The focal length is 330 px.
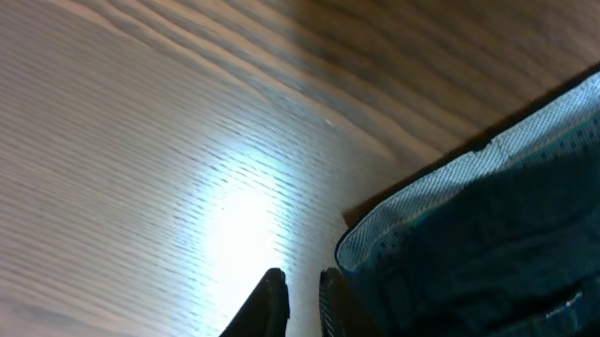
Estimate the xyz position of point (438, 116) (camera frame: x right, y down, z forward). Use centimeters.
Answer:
(7.3, -2.8, 17.4)

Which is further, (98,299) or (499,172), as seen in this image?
(98,299)

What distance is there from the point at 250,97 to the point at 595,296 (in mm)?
249

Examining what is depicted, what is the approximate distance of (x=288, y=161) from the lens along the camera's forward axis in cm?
18.4

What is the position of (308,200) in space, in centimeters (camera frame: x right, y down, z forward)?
(0.5, 1.8, 19.2)

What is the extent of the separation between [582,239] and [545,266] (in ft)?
0.084

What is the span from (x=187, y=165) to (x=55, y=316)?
0.493 ft

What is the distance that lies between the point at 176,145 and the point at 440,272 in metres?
0.175

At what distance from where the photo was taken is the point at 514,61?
16.4 centimetres

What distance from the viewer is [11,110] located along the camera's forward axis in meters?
0.177

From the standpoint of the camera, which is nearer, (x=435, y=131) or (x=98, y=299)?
(x=435, y=131)

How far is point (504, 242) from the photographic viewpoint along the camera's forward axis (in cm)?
19.7

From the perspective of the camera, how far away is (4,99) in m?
0.176

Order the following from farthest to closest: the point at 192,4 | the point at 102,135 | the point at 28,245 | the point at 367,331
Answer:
the point at 28,245
the point at 102,135
the point at 192,4
the point at 367,331

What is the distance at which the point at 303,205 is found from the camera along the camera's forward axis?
19.3cm

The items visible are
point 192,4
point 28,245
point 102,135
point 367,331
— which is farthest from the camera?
point 28,245

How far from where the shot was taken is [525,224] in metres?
0.192

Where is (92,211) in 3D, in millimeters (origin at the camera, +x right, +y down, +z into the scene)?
(-124, 25, 197)

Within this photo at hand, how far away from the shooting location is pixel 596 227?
0.191 m

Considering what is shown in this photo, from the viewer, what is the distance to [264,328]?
66 millimetres

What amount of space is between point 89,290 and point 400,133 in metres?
0.220

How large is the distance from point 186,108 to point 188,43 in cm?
3.3
